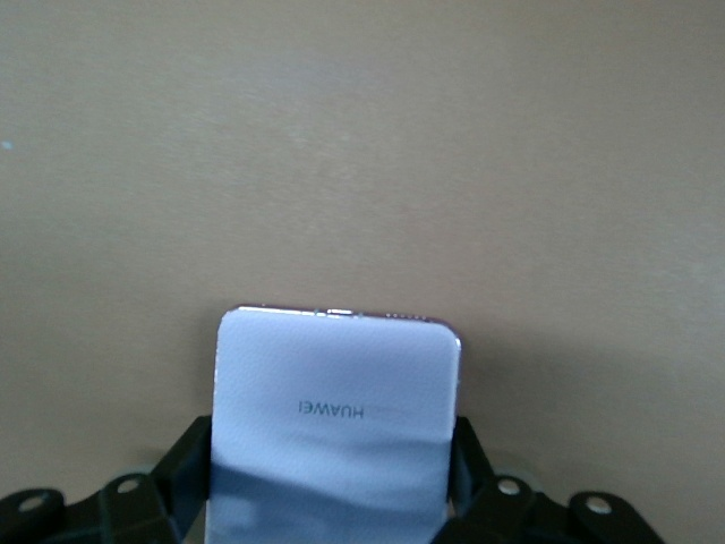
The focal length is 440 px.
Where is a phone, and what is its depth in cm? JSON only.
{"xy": [333, 418], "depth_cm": 12.8}
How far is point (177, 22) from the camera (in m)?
0.15
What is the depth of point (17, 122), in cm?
14.9
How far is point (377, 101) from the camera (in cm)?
14.7
